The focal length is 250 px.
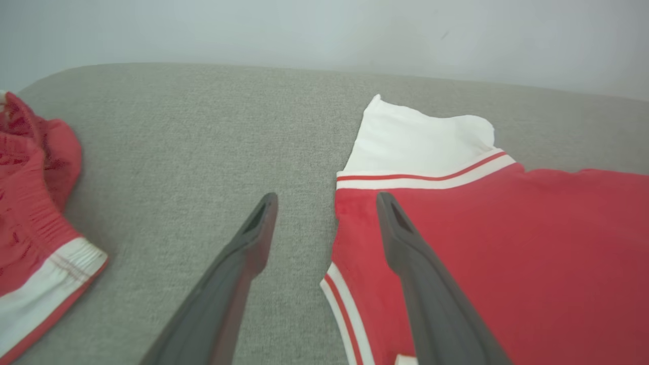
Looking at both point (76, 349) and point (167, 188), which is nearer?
point (76, 349)

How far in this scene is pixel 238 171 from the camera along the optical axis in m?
0.200

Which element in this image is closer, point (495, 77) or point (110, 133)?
point (110, 133)

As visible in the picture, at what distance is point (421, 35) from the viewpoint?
1.387ft

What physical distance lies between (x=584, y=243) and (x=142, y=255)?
331 millimetres

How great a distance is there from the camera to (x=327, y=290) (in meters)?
0.157

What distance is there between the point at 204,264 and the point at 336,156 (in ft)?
0.433

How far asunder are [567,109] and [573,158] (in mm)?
117

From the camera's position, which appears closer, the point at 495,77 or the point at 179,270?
the point at 179,270

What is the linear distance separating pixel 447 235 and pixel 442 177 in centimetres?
5.6

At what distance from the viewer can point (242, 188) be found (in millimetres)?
191

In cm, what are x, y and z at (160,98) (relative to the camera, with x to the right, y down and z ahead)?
(-17.2, -10.1, 25.3)

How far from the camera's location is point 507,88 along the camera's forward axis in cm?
33.7

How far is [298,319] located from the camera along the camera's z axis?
0.485 ft

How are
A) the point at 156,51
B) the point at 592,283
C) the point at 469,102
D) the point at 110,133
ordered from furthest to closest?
1. the point at 156,51
2. the point at 469,102
3. the point at 110,133
4. the point at 592,283

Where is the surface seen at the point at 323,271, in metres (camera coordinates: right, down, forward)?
(-0.001, 0.052, 0.163)

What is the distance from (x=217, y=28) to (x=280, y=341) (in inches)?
18.49

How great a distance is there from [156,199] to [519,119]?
1.248ft

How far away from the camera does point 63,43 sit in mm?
396

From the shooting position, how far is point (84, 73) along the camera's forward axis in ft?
0.962

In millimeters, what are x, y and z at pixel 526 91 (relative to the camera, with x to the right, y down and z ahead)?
(285, -145, 337)

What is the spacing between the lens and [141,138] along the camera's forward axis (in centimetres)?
21.8

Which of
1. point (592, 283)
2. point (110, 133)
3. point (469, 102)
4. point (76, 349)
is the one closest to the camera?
point (76, 349)
